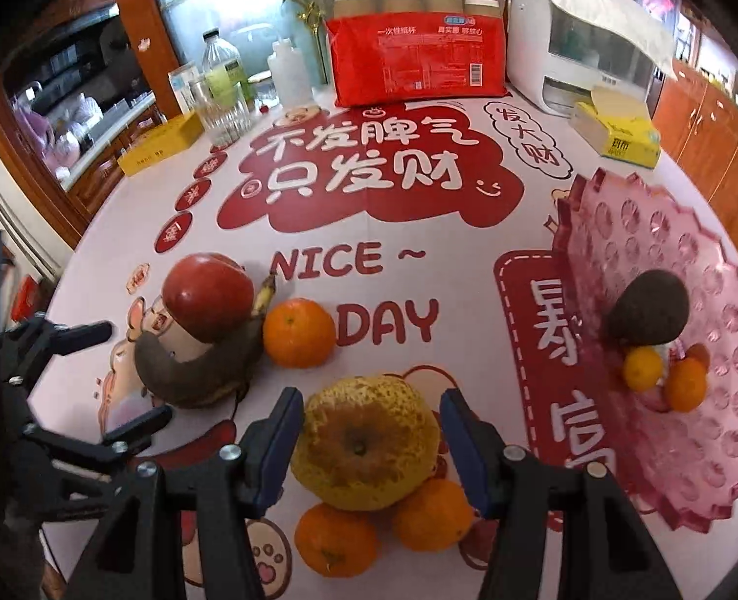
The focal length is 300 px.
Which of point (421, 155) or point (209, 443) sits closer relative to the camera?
point (209, 443)

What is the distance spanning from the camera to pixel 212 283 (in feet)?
0.55

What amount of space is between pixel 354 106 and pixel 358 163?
0.18m

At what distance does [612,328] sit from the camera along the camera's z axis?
156 mm

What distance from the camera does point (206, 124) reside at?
366 mm

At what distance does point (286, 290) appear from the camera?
0.729ft

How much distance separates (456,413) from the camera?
0.316ft

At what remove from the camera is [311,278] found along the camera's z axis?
0.23 meters

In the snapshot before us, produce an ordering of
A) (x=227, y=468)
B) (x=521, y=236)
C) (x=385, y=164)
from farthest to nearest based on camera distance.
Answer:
(x=385, y=164) > (x=521, y=236) > (x=227, y=468)

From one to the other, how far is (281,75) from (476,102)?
31.9 cm

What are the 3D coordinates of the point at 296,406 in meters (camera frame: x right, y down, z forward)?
(-0.028, 0.040, 0.107)

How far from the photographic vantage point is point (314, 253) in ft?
0.78

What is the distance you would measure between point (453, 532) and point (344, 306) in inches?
6.22

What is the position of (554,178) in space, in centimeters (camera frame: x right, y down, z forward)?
(20.5, -13.8, 26.7)

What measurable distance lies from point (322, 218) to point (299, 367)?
142mm

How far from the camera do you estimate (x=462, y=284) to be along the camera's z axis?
20.9cm

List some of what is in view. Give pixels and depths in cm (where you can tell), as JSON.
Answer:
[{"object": "tissue box", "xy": [615, 131]}, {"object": "printed worktop", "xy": [468, 234], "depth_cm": 23.2}, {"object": "pink fruit plate", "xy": [629, 243]}, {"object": "avocado", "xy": [649, 307]}, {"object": "large yellow citrus", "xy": [363, 440], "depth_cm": 11.1}]

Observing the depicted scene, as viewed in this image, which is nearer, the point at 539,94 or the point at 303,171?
the point at 303,171
